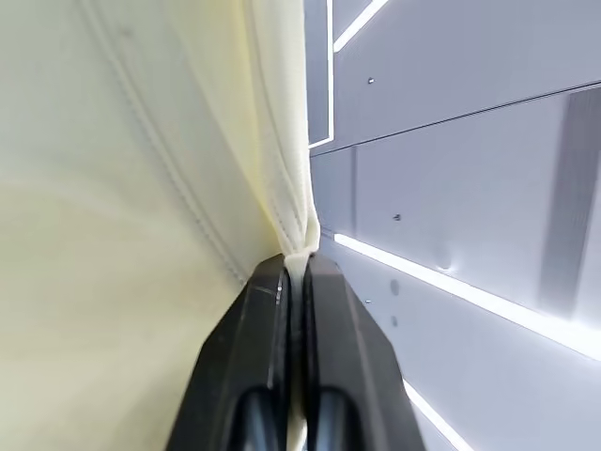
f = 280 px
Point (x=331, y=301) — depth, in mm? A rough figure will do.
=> 66 mm
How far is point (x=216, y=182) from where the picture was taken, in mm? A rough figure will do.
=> 86 mm
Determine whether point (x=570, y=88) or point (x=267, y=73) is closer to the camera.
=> Point (x=267, y=73)
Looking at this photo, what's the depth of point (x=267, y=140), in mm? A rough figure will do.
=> 79 mm
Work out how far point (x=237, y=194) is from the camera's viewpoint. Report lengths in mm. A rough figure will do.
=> 86 mm
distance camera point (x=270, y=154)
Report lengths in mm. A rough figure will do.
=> 79 mm
